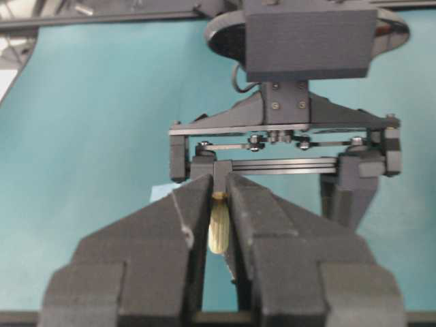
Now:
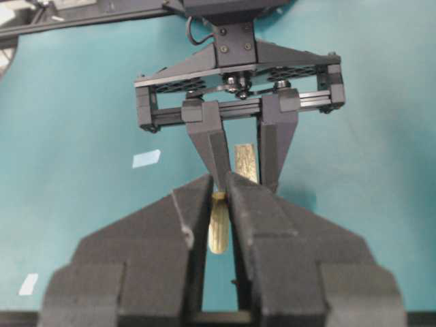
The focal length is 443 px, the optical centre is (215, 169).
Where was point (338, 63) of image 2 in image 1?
[397, 128]
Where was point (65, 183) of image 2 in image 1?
[80, 208]
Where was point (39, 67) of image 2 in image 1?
[58, 67]
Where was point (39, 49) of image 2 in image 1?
[59, 45]
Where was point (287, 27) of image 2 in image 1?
hidden
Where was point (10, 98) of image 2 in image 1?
[26, 100]
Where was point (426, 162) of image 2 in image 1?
out of view
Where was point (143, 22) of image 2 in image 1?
[173, 26]
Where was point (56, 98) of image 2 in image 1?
[76, 105]
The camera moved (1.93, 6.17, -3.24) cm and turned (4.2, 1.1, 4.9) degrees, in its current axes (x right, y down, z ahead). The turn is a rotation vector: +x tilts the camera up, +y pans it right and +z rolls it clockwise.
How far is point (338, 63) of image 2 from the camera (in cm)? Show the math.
Match in image 1: (397, 128)
Lens distortion: small
Corrected for the turn = (397, 128) rotated by (-4.2, -1.1, -4.9) degrees = (383, 146)
Disparity in y = 146 - 63 = 83 px
Pixels from centre = 146 - 169 = -23 px
Depth = (focal length * move down - pixels from centre * move ahead) / disparity = (443 * 6.17 - (-23) * (-3.24)) / 83 = (2733.31 - 74.52) / 83 = 2658.79 / 83 = 32.0 cm
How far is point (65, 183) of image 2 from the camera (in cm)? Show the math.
Match in image 1: (80, 208)
Lens distortion: small
Corrected for the turn = (80, 208) rotated by (-4.2, -1.1, -4.9) degrees = (75, 253)
Disparity in y = 253 - 183 = 70 px
Pixels from centre = 253 - 169 = 84 px
Depth = (focal length * move down - pixels from centre * move ahead) / disparity = (443 * 6.17 - 84 * (-3.24)) / 70 = (2733.31 - (-272.16)) / 70 = 3005.47 / 70 = 42.9 cm
